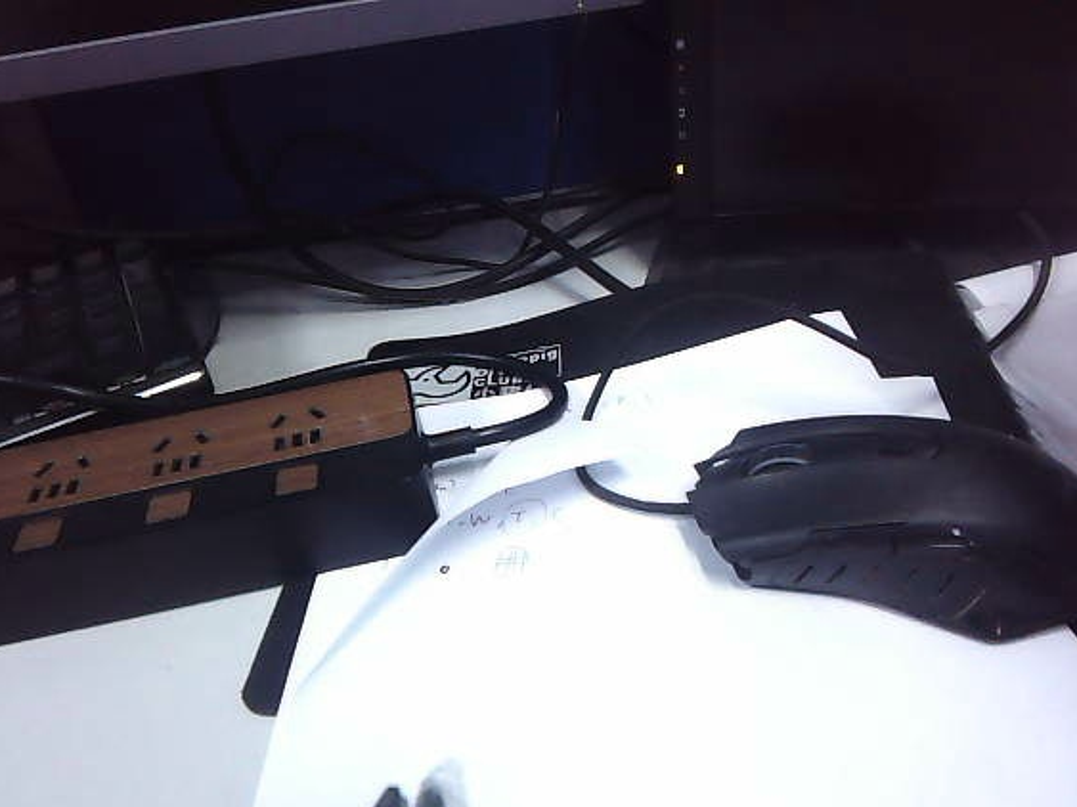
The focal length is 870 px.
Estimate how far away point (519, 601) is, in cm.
27.1
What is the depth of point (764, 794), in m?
0.21
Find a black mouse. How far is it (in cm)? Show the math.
Pixel: (901, 523)
Opposite edges: (876, 606), (921, 418)
Size in the image = sqrt((921 - 876)^2 + (606 - 418)^2) = 193 px
True size: about 5.9 cm
Depth = focal length * true size / size in the image = 870 * 5.9 / 193 = 26.6 cm
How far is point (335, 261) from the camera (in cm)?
49.4
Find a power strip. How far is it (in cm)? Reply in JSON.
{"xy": [136, 480], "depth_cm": 30.0}
